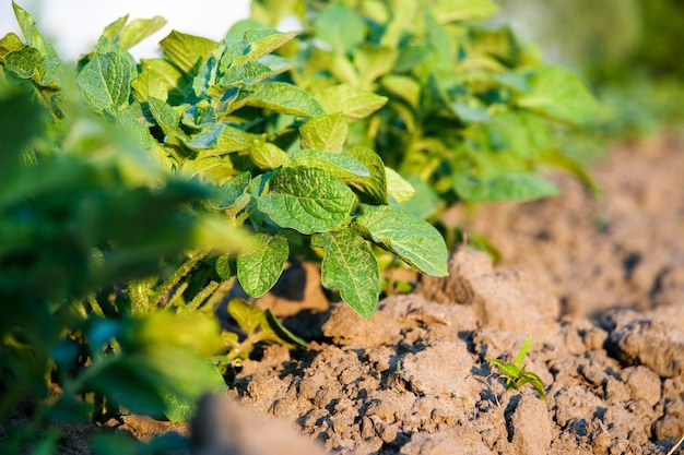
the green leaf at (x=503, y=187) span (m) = 0.082
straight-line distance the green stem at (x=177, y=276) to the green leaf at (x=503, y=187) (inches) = 12.9
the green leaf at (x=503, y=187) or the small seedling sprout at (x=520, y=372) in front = small seedling sprout
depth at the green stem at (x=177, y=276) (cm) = 64.9
